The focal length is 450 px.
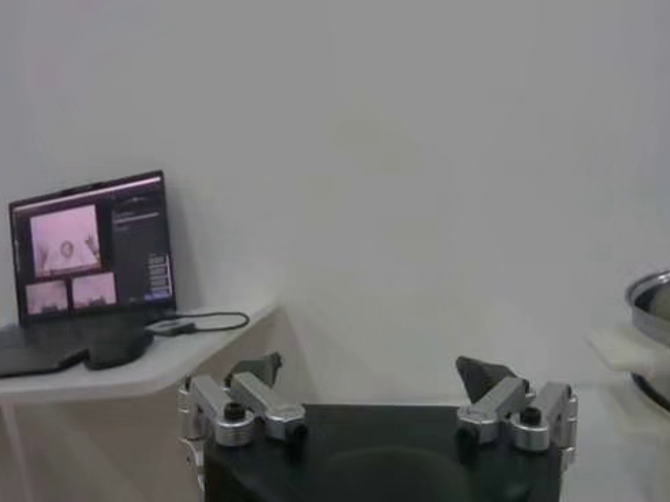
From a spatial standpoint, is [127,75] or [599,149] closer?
[599,149]

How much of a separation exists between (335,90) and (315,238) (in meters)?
0.243

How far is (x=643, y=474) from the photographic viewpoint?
478 millimetres

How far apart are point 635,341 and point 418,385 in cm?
43.2

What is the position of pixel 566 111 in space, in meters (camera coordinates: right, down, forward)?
(0.343, -0.207, 0.647)

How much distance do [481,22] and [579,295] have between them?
1.441ft

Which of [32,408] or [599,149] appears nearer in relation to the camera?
[599,149]

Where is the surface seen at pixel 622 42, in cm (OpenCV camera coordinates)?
(41.0, -29.6, 61.8)

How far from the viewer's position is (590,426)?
0.583 m

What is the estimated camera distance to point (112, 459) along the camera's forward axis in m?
0.931

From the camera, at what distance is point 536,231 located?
67.7 cm

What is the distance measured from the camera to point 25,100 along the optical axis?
0.882 metres

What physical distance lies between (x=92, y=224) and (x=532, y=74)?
2.583 feet

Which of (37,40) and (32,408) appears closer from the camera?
(37,40)

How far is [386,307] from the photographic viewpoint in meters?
0.748

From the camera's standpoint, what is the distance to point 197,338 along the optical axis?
1.998ft

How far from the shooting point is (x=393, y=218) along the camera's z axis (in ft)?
2.393
